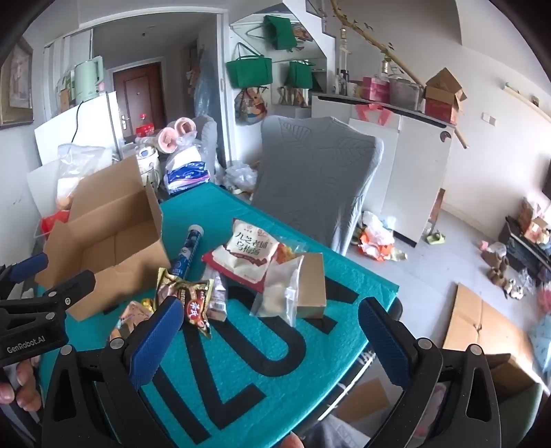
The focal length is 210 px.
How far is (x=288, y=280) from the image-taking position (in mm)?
271

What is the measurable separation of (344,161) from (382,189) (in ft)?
3.715

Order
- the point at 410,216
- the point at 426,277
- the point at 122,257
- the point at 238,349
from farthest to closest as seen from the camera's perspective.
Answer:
the point at 410,216 → the point at 426,277 → the point at 122,257 → the point at 238,349

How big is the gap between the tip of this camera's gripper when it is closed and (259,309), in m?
0.170

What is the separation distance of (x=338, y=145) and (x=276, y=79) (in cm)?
207.9

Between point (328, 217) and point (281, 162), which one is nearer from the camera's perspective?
point (328, 217)

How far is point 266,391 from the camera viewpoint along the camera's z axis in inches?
7.89

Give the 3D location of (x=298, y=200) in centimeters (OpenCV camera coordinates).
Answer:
(8.3, -10.5, 63.5)

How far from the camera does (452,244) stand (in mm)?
1439

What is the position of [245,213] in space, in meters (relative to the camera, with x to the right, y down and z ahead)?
(-0.060, -0.050, 0.494)

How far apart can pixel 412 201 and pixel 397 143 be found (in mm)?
440

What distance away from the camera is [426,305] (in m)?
1.044

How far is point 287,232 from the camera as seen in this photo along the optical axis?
43.6cm

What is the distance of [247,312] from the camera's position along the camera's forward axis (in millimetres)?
293

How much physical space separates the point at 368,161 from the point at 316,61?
227.6cm

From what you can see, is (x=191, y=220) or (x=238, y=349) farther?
(x=191, y=220)

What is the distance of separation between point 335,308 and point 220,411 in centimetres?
21.1

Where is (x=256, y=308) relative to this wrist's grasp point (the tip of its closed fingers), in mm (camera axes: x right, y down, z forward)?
(-22, 67, 157)

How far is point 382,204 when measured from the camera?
1485 millimetres

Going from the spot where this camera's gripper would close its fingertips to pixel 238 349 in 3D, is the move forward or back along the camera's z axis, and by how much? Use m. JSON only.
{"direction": "forward", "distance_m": 0.117}

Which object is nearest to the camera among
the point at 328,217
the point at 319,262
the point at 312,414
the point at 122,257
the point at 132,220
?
the point at 312,414

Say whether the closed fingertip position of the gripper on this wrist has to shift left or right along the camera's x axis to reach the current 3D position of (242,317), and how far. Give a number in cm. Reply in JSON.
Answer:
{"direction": "left", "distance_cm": 4.2}

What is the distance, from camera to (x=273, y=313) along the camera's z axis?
26.9 centimetres

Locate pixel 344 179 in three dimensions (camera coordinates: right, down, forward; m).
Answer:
(0.190, -0.145, 0.519)

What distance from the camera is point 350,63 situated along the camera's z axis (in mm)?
1362

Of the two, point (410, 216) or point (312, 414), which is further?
point (410, 216)

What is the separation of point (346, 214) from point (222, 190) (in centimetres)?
34.5
